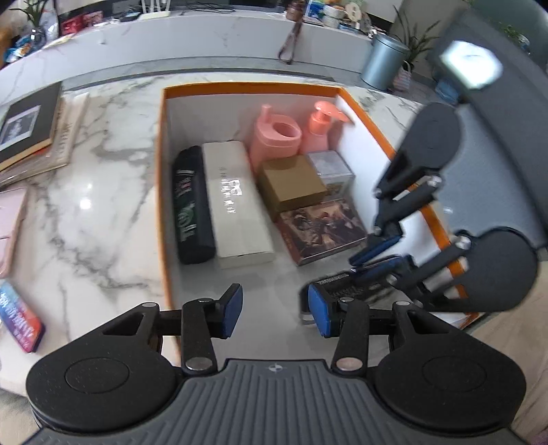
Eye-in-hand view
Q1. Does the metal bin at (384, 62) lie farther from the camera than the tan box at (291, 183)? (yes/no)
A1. Yes.

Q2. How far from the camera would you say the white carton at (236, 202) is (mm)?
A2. About 256 millimeters.

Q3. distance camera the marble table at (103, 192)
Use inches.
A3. About 10.6 inches.

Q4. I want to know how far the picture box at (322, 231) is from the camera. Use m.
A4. About 0.266 meters.

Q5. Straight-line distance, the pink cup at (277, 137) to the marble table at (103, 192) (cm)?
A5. About 22.5 centimeters.

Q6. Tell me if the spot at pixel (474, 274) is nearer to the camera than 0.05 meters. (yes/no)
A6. No.

